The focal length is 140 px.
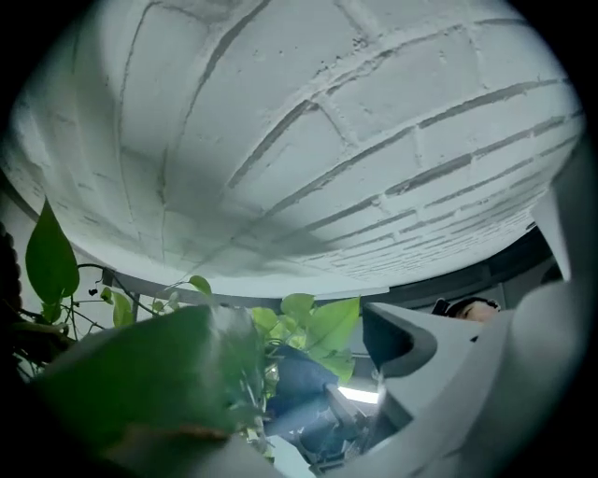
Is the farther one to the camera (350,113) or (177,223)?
(177,223)

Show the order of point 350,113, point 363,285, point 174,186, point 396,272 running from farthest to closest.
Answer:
point 363,285 > point 396,272 > point 174,186 > point 350,113

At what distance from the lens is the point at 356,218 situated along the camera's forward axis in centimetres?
20.5

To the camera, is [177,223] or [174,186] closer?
[174,186]

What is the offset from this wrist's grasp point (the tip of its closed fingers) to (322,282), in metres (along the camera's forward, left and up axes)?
(0.658, -0.139, -0.195)

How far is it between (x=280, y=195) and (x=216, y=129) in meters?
0.094

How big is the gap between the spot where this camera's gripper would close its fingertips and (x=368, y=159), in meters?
0.141

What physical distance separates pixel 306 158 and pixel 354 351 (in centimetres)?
250.5

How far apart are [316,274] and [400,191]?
45.2cm

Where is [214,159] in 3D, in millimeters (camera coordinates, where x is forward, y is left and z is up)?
(110, 76, 74)

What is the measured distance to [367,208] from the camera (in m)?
0.183

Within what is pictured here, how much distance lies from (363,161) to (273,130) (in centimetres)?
8.5

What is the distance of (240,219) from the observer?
20.2 cm

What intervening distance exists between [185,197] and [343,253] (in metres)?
0.336

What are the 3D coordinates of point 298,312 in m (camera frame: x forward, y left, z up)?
(0.482, -0.007, -0.271)

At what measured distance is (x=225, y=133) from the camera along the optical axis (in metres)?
0.090

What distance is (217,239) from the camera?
259mm

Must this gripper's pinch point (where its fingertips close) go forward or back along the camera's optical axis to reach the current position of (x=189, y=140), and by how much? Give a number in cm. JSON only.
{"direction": "back", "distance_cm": 2.1}

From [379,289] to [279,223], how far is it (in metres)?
1.736

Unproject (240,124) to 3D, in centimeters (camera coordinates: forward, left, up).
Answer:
(8.5, 4.2, 8.6)

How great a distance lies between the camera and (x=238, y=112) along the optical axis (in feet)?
0.252

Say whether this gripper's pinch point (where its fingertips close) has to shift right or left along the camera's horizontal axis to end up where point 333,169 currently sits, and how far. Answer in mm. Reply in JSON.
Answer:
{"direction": "right", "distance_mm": 28}

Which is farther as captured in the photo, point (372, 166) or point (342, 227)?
point (342, 227)

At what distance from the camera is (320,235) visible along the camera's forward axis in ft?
0.835

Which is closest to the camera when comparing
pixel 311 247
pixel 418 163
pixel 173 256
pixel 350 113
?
pixel 350 113

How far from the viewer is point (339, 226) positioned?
0.226 metres

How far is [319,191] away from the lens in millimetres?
156
